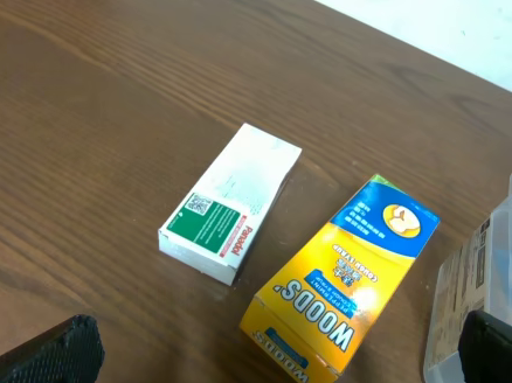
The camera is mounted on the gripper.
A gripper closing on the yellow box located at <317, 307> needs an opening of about 53 mm.
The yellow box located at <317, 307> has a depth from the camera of 198 mm.
